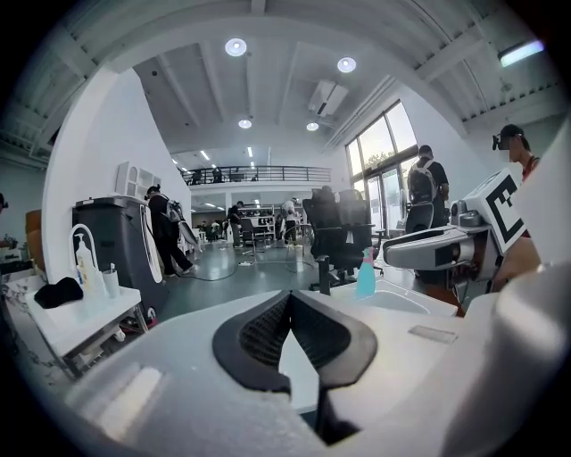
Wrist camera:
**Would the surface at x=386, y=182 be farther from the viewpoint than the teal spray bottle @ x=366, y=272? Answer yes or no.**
Yes

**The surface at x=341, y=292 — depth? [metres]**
I'd estimate 0.52 metres.

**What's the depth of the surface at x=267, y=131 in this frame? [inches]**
Approximately 219 inches.

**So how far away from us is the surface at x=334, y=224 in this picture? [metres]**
1.48 metres or so.

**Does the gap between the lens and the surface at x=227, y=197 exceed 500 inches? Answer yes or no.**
No

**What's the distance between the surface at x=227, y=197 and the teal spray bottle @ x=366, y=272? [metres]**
Looks like 5.96 metres.

